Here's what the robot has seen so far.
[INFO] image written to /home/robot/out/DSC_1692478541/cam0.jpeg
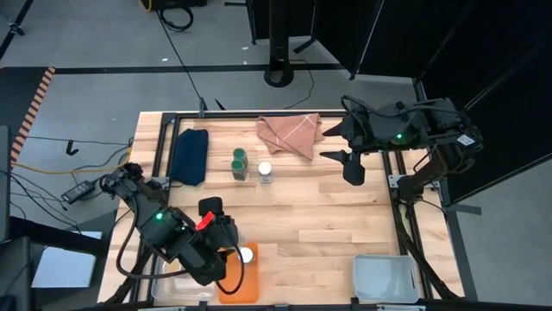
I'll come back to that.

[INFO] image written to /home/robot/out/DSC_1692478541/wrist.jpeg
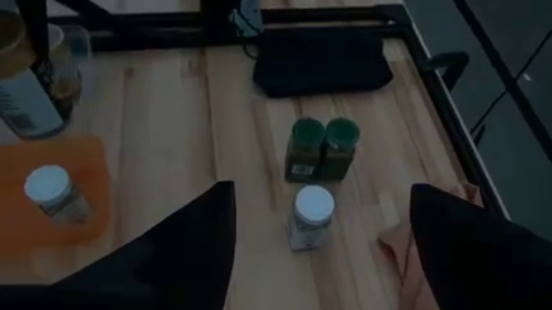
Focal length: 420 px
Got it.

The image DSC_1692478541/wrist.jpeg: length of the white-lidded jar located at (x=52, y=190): 8.9 cm
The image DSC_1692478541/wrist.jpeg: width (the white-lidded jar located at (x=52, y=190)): 4.0 cm
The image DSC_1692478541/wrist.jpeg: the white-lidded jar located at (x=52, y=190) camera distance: 45.2 cm
